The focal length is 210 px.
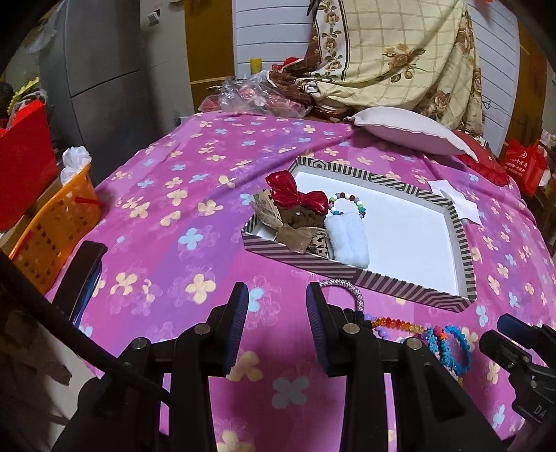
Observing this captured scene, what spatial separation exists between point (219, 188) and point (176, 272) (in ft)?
0.576

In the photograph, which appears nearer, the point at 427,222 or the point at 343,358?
the point at 343,358

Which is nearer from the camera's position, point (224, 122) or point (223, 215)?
point (223, 215)

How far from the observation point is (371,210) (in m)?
0.344

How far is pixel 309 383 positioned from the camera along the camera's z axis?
172 millimetres

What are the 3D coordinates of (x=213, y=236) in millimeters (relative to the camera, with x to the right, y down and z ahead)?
(-96, 5, 307)

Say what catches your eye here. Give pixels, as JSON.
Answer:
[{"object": "orange basket", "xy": [52, 229]}]

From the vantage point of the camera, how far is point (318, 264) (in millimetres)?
246

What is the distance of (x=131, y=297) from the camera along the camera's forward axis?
23.1 centimetres

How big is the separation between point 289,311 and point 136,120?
1374mm

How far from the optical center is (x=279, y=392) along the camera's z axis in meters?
0.166

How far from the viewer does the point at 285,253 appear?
0.255 meters

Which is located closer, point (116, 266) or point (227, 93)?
point (116, 266)

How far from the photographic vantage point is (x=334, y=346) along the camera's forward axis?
71mm

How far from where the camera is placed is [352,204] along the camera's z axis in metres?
0.354

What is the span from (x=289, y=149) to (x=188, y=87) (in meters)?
1.194

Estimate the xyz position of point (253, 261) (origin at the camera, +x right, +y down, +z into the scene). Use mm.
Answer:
(-33, 37, 277)

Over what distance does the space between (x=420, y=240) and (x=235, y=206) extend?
1.043 feet
